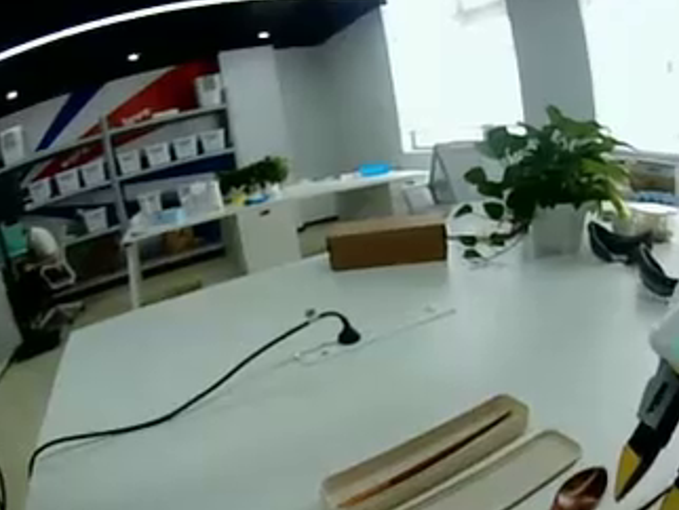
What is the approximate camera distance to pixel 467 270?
1.01m

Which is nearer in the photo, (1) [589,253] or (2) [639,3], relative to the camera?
(1) [589,253]

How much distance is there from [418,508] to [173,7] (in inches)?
181.78

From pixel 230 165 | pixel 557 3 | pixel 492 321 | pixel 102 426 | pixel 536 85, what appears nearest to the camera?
pixel 102 426

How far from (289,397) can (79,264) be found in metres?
5.50

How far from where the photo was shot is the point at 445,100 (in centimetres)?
413.8

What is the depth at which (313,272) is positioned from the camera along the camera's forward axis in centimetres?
116.7

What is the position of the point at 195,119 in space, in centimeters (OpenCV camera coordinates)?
(-190.7, -186.1, 556.2)

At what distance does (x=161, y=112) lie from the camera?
5.43m

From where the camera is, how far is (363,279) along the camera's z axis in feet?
3.46

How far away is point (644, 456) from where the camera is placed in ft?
0.81

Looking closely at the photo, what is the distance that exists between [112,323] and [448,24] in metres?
4.04

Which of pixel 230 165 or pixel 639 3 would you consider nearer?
pixel 639 3

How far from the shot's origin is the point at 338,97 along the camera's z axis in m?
5.99

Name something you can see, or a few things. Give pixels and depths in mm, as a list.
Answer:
- wooden spoon (583, 492): 312 mm
- cutlery case (424, 458): 403 mm
- white table (224, 452): 479 mm

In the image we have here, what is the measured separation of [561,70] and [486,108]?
99.0cm

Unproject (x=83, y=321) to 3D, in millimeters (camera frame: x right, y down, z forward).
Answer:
(-2586, 568, 3930)

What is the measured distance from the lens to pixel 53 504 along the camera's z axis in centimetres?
39.3
